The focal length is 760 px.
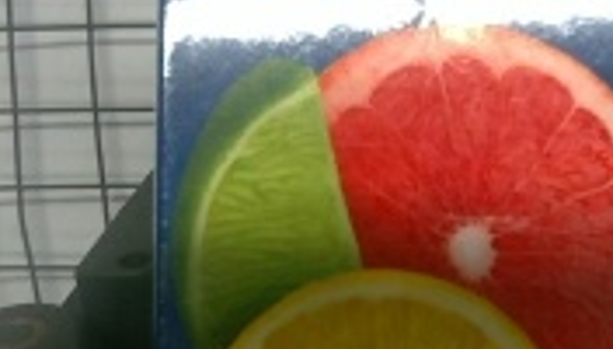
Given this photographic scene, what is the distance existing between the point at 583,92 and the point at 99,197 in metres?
0.10

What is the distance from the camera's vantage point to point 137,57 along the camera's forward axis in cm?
13.6

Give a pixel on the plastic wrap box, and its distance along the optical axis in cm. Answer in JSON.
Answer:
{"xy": [485, 235], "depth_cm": 5.6}

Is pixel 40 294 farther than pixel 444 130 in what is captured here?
Yes

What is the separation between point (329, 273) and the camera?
55 millimetres

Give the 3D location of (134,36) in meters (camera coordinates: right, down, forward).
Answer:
(-0.029, -0.024, 0.136)

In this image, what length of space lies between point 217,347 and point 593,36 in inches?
1.47

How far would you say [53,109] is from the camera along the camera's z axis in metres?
0.14

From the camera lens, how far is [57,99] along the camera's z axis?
0.450 ft

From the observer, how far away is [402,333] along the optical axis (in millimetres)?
54

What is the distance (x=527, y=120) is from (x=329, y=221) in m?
0.02

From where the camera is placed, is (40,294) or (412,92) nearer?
(412,92)

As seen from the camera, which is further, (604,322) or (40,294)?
(40,294)

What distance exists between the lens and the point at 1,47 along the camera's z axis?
13.9 cm

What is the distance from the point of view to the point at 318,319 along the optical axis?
0.06 meters

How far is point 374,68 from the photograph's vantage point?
0.06m

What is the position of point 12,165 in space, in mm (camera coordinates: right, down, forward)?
(-50, -1, 138)
